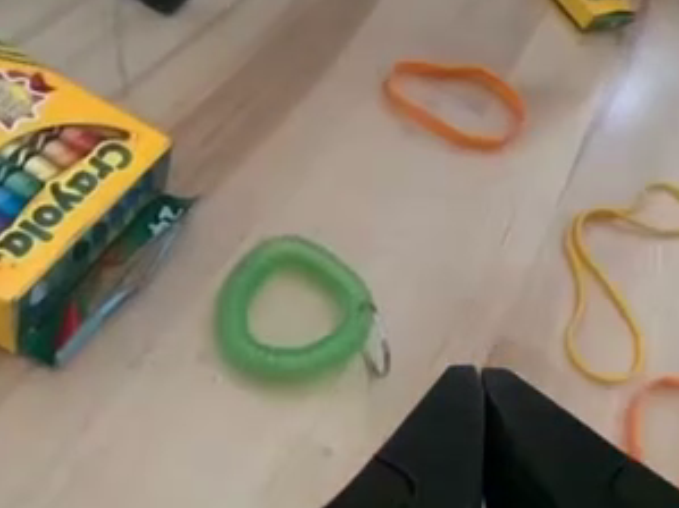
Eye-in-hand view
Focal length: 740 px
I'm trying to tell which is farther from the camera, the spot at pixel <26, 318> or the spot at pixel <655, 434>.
spot at pixel <655, 434>
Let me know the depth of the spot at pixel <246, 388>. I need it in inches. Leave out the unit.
8.6
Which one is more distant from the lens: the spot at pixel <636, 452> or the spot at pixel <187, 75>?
spot at pixel <187, 75>
